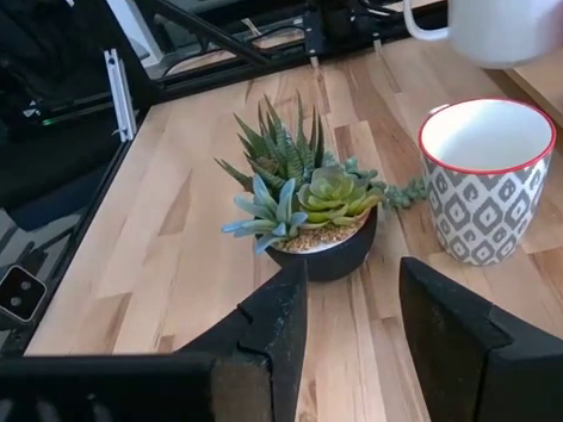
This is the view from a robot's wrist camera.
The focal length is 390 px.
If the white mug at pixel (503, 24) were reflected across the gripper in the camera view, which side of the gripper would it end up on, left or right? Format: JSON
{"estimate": "left"}
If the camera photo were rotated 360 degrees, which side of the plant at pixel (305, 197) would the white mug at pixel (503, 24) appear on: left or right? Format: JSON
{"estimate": "right"}
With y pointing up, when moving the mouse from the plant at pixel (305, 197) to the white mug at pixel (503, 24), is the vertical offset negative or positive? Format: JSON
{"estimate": "positive"}
